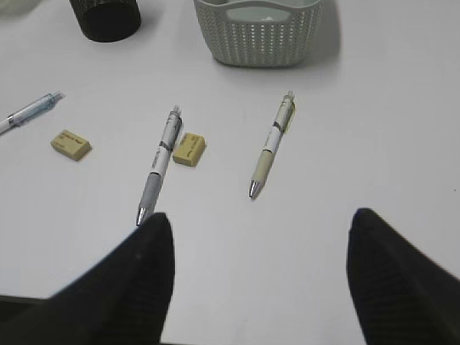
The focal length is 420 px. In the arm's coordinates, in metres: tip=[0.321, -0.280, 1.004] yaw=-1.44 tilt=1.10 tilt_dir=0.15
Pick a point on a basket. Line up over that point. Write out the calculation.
Basket: pixel (258, 14)
Where the gripper would land: below the picture
Gap right in the picture ~ -0.003 m
Gap up in the picture ~ 0.357 m
Picture right, in the arm's axes = (cos(yaw), sin(yaw)) = (cos(-1.44), sin(-1.44)) = (0.130, -0.991)
Picture up, in the arm's axes = (-sin(yaw), cos(yaw)) = (0.991, 0.130)
Move = gap right * picture right + gap up * picture up = -0.003 * (0.130, -0.991) + 0.357 * (0.991, 0.130) = (0.353, 0.049) m
New position = tip + move = (0.321, -0.280) + (0.353, 0.049) = (0.674, -0.231) m
Distance to move = sqrt(0.353**2 + 0.049**2) = 0.356 m
Already lined up (within 0.02 m)? 0.356 >= 0.02, so no
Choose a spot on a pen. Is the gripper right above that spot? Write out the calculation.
Pen: pixel (286, 109)
Where the gripper would land: below the picture
Gap right in the picture ~ 0.025 m
Gap up in the picture ~ 0.263 m
Picture right, in the arm's axes = (cos(yaw), sin(yaw)) = (cos(-1.44), sin(-1.44)) = (0.130, -0.991)
Picture up, in the arm's axes = (-sin(yaw), cos(yaw)) = (0.991, 0.130)
Move = gap right * picture right + gap up * picture up = 0.025 * (0.130, -0.991) + 0.263 * (0.991, 0.130) = (0.264, 0.009) m
New position = tip + move = (0.321, -0.280) + (0.264, 0.009) = (0.585, -0.271) m
Distance to move = sqrt(0.264**2 + 0.009**2) = 0.264 m
Lined up (within 0.02 m)? 0.264 >= 0.02, so no
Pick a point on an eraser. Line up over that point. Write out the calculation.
Eraser: pixel (67, 143)
Where the gripper would land: below the picture
Gap right in the picture ~ -0.195 m
Gap up in the picture ~ 0.217 m
Picture right, in the arm's axes = (cos(yaw), sin(yaw)) = (cos(-1.44), sin(-1.44)) = (0.130, -0.991)
Picture up, in the arm's axes = (-sin(yaw), cos(yaw)) = (0.991, 0.130)
Move = gap right * picture right + gap up * picture up = -0.195 * (0.130, -0.991) + 0.217 * (0.991, 0.130) = (0.190, 0.221) m
New position = tip + move = (0.321, -0.280) + (0.190, 0.221) = (0.511, -0.059) m
Distance to move = sqrt(0.190**2 + 0.221**2) = 0.291 m
Already lined up (within 0.02 m)? 0.291 >= 0.02, so no
